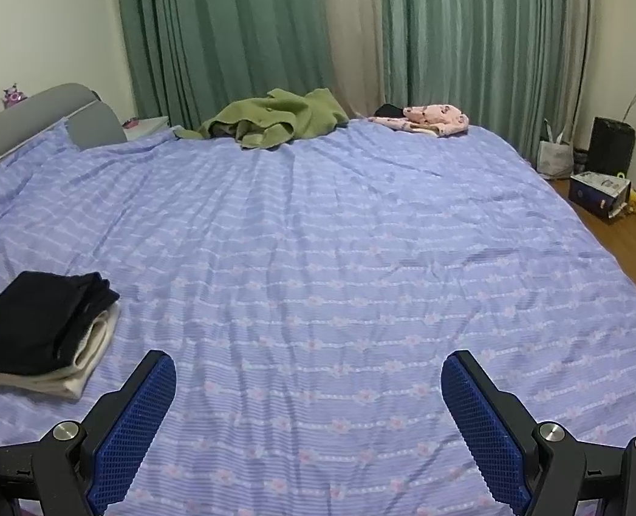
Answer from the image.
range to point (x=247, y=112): 145.1 centimetres
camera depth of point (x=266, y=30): 201.0 centimetres
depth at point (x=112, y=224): 96.6 centimetres
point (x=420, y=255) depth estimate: 79.4 centimetres
